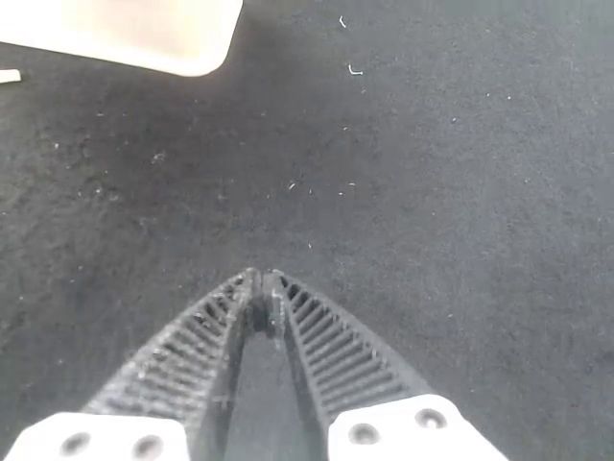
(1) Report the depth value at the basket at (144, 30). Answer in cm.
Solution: Maybe 20.8 cm.
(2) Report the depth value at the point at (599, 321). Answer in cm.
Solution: Maybe 17.4 cm.
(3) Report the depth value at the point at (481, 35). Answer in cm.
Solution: Maybe 23.5 cm.
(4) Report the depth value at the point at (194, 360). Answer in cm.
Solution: Maybe 9.3 cm.
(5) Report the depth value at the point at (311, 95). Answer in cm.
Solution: Maybe 21.1 cm.
